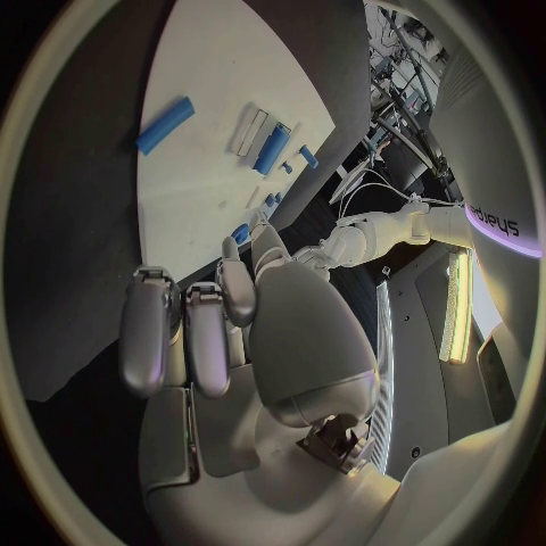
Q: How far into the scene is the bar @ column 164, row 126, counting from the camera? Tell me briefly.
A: Along the camera's viewing axis, the bar @ column 164, row 126 is 8.0 cm out.
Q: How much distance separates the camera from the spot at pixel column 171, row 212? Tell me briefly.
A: The spot at pixel column 171, row 212 sits 16.9 cm from the camera.
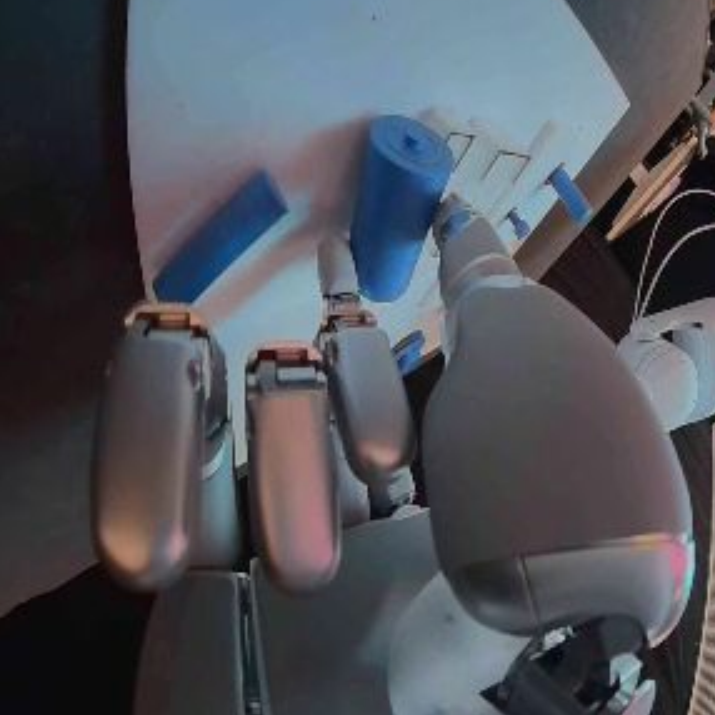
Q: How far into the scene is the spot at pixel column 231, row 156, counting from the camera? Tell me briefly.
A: Along the camera's viewing axis, the spot at pixel column 231, row 156 is 9.3 cm out.
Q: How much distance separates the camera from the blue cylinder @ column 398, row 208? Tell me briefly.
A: The blue cylinder @ column 398, row 208 sits 10.8 cm from the camera.
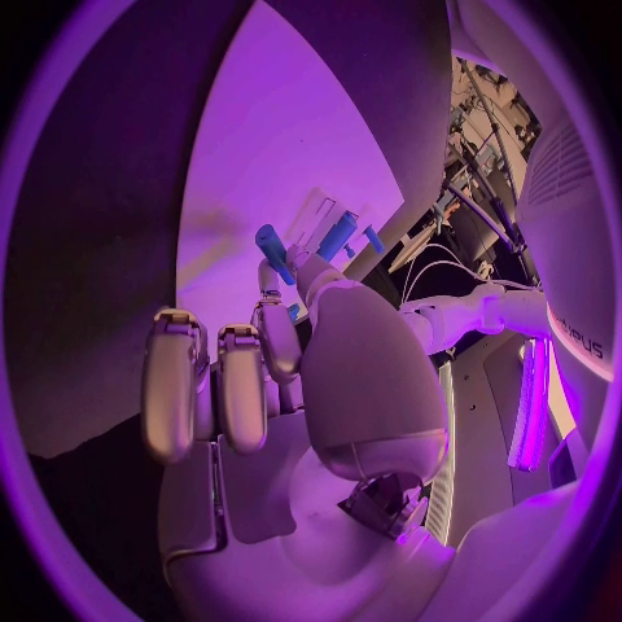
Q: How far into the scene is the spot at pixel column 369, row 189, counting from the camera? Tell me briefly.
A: Along the camera's viewing axis, the spot at pixel column 369, row 189 is 20.1 cm out.
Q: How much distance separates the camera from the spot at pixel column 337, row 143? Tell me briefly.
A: The spot at pixel column 337, row 143 sits 11.6 cm from the camera.
